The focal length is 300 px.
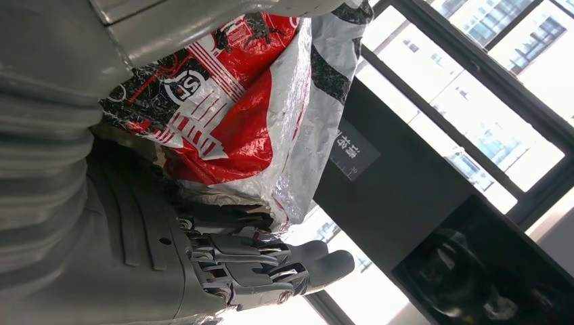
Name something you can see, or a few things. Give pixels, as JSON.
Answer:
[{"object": "parcel", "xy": [237, 116]}]

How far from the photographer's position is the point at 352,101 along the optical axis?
1.487 feet

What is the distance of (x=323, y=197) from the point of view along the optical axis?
0.452m
